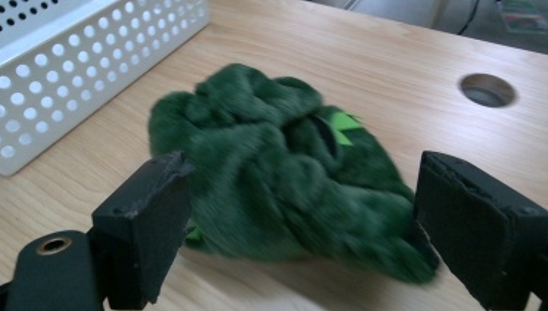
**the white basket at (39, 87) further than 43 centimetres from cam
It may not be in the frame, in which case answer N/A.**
Nope

